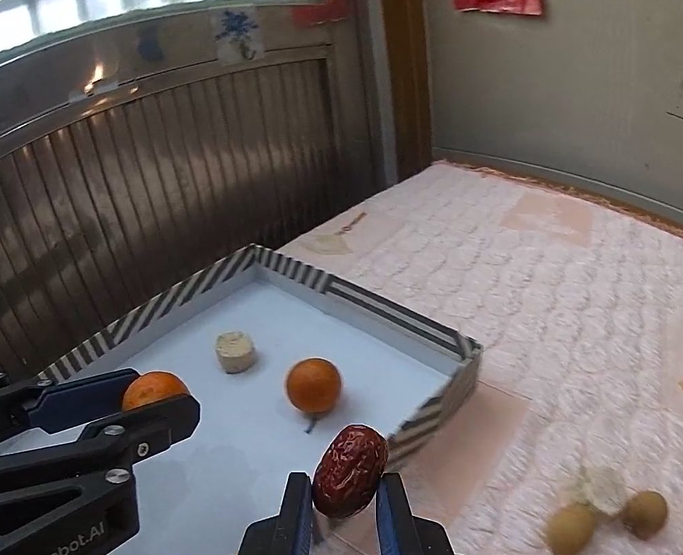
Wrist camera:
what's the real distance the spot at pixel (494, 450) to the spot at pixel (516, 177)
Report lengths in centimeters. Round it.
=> Just about 50cm.
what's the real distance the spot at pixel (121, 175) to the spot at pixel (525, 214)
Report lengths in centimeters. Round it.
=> Just about 46cm.
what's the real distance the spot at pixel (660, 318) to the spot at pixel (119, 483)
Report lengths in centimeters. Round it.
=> Just about 40cm.
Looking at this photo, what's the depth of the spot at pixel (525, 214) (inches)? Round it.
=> Roughly 19in.
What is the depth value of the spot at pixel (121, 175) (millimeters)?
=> 415mm.
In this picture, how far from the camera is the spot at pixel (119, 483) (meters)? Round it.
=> Estimated at 0.09m.
